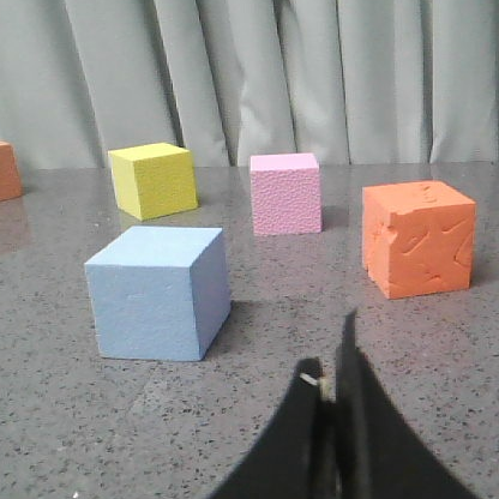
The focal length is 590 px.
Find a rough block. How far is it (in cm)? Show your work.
Position in the image: (284, 180)
Edge pixels: (284, 155), (287, 233)
Span in the image = sqrt((287 - 284)**2 + (233 - 155)**2) = 78 px
Physical span ~ 7.2 cm
Distance from the camera = focal length * physical span / span in the image = 590 * 7.2 / 78 = 54.5 cm
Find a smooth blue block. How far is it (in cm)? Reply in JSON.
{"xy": [160, 292], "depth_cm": 32.0}
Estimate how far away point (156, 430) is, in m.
0.28
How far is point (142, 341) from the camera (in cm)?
33.3
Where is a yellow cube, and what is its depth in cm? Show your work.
Position in the image: (154, 180)
Edge pixels: (114, 187), (193, 174)
Span in the image = sqrt((193 - 114)**2 + (187 - 174)**2) = 80 px
Physical span ~ 8.2 cm
Distance from the camera = focal length * physical span / span in the image = 590 * 8.2 / 80 = 60.5 cm
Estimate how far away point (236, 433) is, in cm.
27.2
